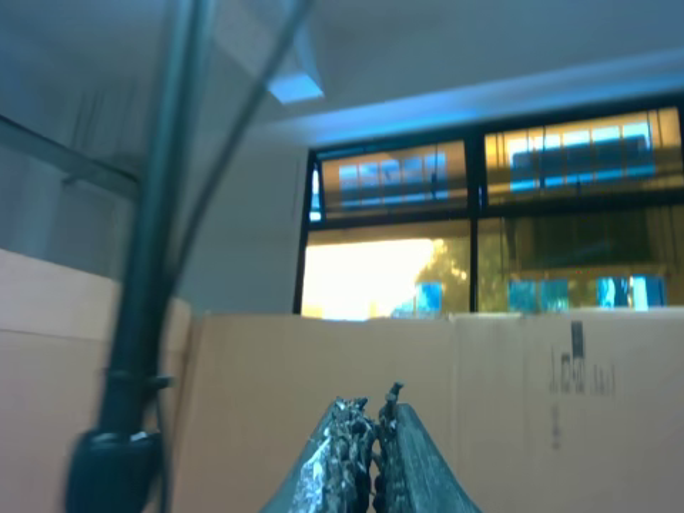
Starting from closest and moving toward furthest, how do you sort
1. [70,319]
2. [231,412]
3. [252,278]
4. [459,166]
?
1. [70,319]
2. [231,412]
3. [459,166]
4. [252,278]

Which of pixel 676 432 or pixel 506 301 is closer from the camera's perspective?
pixel 676 432

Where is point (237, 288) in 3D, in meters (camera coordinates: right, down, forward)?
(-0.755, 0.234, 3.459)

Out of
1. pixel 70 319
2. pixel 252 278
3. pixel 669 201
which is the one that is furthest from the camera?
pixel 252 278

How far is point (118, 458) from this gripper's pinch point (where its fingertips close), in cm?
12.7

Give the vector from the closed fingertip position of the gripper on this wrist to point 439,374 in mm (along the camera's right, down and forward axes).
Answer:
(193, 206, 839)

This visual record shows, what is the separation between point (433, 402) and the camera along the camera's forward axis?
925 millimetres

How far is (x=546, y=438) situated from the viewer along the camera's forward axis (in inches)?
31.96

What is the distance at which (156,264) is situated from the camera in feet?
0.646

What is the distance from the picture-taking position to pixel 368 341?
103.1cm

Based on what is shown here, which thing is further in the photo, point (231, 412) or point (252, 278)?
point (252, 278)

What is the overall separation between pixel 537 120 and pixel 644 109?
0.618 m

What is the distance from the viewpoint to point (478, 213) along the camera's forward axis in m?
2.973

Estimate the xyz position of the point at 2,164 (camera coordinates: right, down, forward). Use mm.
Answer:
(-2374, -646, 3427)

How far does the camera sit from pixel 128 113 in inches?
145.62

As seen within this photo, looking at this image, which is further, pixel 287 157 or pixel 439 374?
pixel 287 157

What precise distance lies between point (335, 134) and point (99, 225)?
220.1cm

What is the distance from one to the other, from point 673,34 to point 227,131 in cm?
282.2

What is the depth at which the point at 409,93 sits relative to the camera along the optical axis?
2820 millimetres

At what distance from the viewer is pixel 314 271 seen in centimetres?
341.9

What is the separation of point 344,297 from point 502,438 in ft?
8.000

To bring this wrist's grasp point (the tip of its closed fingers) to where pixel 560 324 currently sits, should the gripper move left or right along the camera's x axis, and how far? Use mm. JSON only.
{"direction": "right", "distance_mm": 407}

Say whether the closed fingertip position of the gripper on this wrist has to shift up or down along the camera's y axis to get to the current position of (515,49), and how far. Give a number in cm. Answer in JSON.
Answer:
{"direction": "up", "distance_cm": 122.2}

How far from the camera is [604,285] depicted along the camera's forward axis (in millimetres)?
2563

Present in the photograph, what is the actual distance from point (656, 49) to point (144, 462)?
2.901 meters

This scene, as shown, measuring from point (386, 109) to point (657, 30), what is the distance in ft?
5.093

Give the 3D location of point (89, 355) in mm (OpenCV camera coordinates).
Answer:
(-567, 223, 1089)
